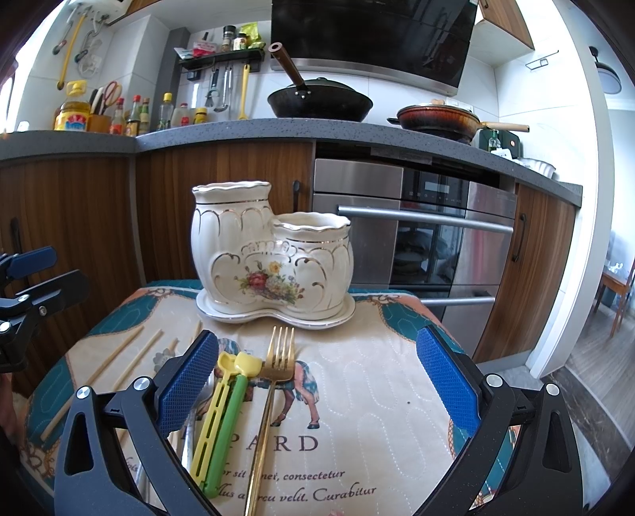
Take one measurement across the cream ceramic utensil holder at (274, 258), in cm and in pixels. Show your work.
Physical size: about 16.4 cm
Edge pixels: (192, 255), (353, 255)
Size in pixels = 353 - 192 = 161 px
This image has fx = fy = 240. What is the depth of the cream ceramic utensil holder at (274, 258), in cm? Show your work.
Distance = focal length * physical size / size in pixels = 240 * 16.4 / 161 = 24.4 cm
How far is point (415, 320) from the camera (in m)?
0.281
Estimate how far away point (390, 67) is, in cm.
81.6
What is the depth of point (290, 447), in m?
0.128
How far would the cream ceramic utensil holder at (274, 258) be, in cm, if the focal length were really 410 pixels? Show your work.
Distance = focal length * physical size / size in pixels = 410 * 16.4 / 161 = 41.8 cm
